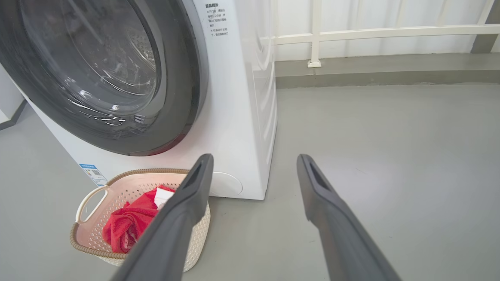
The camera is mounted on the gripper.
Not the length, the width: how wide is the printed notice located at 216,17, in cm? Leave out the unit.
3.5
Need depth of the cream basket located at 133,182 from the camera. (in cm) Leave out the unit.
62.1
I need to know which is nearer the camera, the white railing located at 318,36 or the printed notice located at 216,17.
printed notice
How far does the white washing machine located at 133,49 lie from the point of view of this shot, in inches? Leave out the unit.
16.8
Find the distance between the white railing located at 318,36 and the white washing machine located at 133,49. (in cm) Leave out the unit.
104.5
